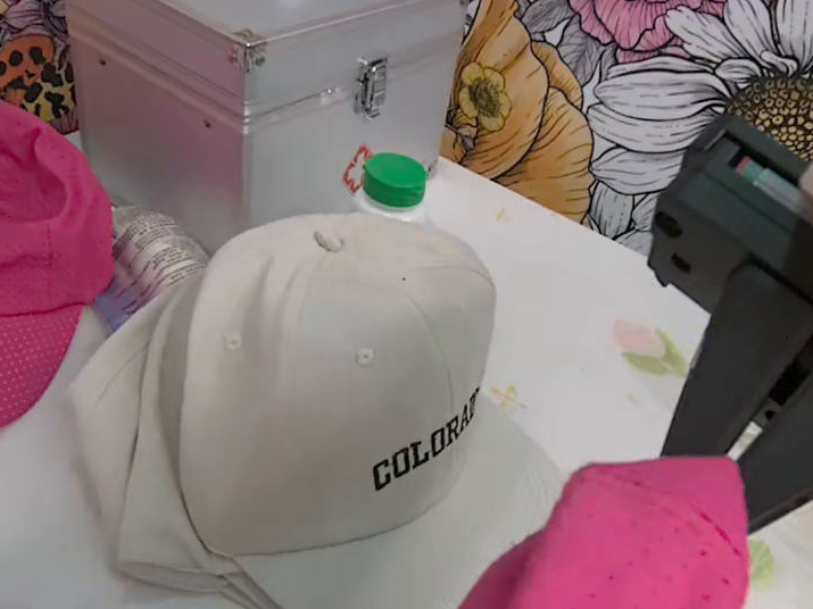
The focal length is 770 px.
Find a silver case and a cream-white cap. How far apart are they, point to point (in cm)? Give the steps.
Silver case: pixel (229, 125), depth ≈ 47.1 cm
Cream-white cap: pixel (313, 475), depth ≈ 35.3 cm
Gap across the image ≈ 20.4 cm
Depth gap = 47.1 − 35.3 = 11.8 cm
Straight-line distance = √(gap across the image² + depth gap²) = √(20.4² + 11.8²) = 23.6 cm
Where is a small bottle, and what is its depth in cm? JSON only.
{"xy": [396, 176], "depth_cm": 48.4}
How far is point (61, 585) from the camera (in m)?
0.359
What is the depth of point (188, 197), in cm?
52.2
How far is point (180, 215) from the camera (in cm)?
53.3
